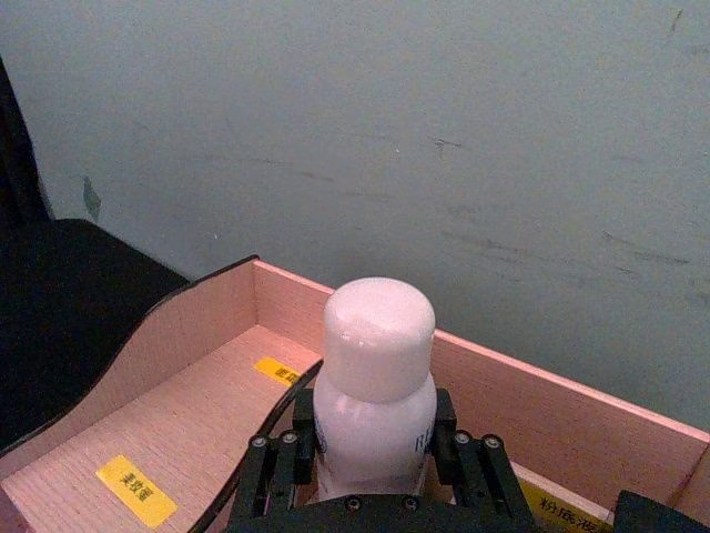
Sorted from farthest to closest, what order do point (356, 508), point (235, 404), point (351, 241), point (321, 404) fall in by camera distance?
point (351, 241) > point (235, 404) > point (321, 404) > point (356, 508)

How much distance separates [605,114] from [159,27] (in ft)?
1.341

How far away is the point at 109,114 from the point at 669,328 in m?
0.622

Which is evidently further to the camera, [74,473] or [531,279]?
[531,279]

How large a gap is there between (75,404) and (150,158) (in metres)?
0.373

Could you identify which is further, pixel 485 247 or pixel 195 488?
pixel 485 247

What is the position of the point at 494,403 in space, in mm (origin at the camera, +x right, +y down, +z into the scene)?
(75, 72, 230)

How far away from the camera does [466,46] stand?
248mm

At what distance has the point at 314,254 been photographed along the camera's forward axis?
396 mm

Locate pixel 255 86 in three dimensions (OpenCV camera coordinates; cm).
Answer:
(-8.2, -15.3, 36.7)

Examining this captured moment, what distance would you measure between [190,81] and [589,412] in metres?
0.427

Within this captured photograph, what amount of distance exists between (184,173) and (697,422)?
492 millimetres

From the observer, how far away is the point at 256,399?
0.867 feet

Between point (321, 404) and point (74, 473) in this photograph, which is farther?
point (74, 473)

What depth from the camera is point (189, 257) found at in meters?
0.554

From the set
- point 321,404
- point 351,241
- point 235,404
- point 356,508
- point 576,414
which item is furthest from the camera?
point 351,241

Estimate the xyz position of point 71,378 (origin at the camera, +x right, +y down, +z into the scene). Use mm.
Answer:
(-257, 102, 396)

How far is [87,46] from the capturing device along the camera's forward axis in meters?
0.527

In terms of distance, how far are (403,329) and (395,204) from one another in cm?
21.0

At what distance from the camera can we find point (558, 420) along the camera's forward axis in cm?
21.1

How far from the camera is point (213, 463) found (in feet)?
0.731

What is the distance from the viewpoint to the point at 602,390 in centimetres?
26.9

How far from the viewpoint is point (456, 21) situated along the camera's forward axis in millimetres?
247
